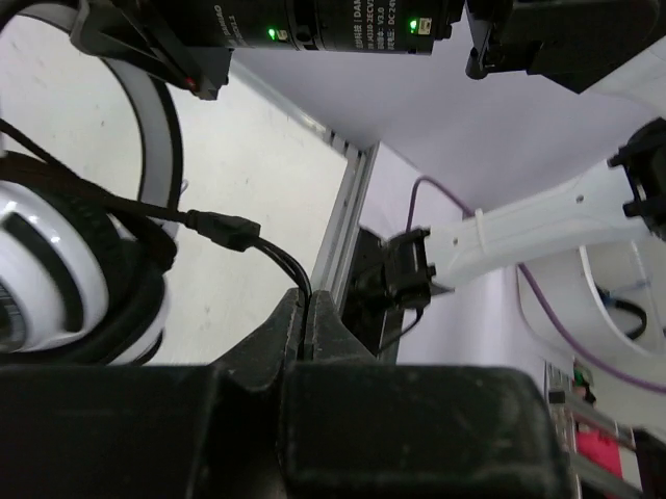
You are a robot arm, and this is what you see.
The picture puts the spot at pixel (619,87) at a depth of 20 cm.
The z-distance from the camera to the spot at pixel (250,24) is 17 cm.
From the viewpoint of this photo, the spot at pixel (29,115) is 41 cm away.
